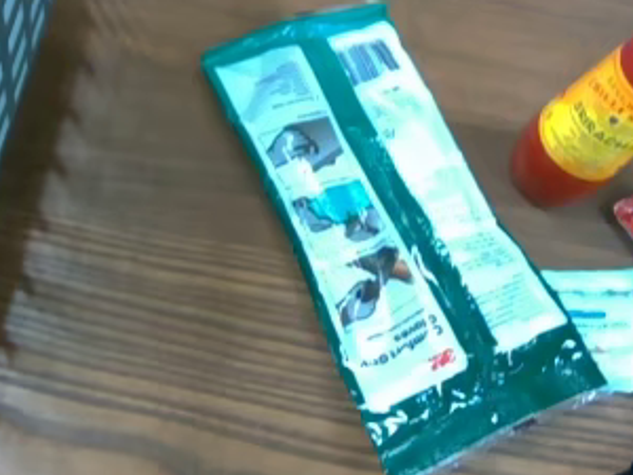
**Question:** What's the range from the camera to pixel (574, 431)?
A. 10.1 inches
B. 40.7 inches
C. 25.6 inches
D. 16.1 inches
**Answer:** D

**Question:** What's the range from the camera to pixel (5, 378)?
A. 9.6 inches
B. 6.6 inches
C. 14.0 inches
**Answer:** C

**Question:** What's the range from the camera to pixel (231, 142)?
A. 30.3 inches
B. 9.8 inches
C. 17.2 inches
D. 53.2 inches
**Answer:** C

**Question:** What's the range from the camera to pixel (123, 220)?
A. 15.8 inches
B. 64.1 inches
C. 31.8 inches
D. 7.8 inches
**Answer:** A

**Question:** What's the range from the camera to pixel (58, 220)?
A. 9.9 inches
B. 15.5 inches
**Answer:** B

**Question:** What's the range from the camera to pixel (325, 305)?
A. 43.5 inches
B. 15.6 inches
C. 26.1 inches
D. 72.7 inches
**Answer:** B

